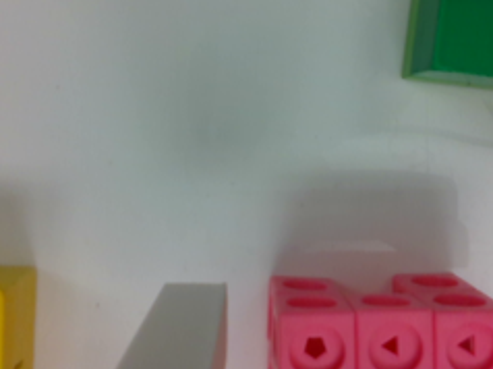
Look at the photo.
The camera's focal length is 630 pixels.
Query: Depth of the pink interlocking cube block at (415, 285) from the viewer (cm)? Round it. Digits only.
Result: 18
